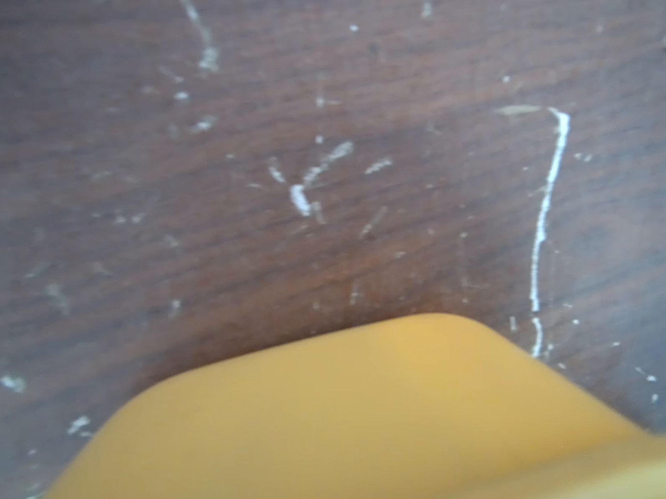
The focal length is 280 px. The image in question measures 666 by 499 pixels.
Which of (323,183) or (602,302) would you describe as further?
(602,302)

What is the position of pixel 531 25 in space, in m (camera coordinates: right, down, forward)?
(0.058, -0.062, 0.079)

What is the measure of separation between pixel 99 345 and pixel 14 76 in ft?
0.217

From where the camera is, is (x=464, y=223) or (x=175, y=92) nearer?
(x=175, y=92)

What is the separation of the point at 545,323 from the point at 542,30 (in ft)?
0.314

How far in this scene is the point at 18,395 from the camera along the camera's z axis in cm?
8.5

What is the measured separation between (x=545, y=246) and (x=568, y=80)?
0.051 metres

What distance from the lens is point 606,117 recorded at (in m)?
0.090

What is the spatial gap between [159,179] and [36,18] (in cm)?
3.8

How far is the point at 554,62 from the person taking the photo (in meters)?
0.083

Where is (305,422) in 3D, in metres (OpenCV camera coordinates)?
(-0.006, 0.034, 0.059)

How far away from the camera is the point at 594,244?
103 mm

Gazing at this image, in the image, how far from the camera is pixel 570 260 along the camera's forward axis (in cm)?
10.3

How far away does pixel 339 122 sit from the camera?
7.9 centimetres

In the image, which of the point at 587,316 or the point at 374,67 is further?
the point at 587,316

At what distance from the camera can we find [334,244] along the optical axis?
0.088 meters

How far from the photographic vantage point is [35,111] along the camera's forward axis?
0.068 metres

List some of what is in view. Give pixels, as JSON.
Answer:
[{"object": "box", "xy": [353, 411]}]
